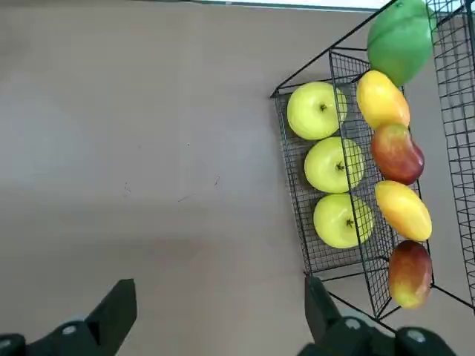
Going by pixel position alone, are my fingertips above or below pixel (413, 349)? above
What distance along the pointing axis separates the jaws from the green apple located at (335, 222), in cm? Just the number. 38
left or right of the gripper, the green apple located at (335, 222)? right
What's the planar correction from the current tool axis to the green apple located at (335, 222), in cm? right by 19 and down by 7
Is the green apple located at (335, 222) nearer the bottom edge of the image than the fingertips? no
